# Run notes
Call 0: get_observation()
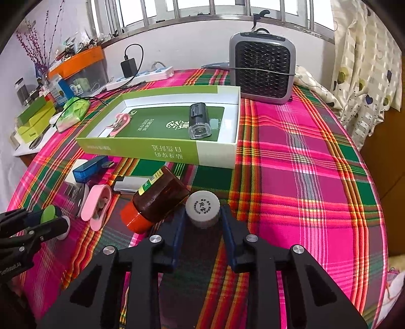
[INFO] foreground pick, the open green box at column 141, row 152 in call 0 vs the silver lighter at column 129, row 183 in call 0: the silver lighter
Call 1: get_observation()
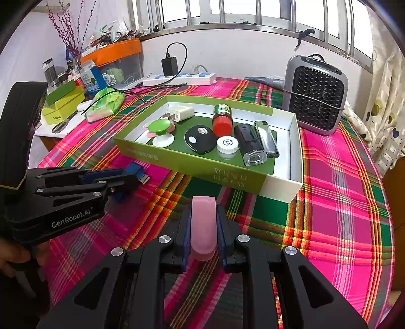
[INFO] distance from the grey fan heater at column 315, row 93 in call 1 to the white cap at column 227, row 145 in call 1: 7.0 inches
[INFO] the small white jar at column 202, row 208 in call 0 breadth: 1.0 inches
